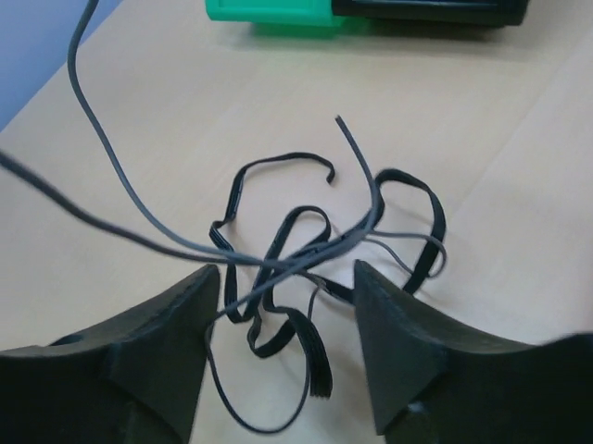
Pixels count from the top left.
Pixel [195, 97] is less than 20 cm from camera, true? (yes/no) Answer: No.
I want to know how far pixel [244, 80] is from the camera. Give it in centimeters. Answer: 31.3 cm, roughly.
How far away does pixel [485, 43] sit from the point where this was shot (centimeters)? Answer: Maybe 23.7 cm.
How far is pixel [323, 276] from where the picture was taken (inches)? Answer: 8.3 in or so.
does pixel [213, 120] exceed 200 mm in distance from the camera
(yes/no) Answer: Yes.
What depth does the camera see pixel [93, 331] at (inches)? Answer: The depth is 3.2 in.
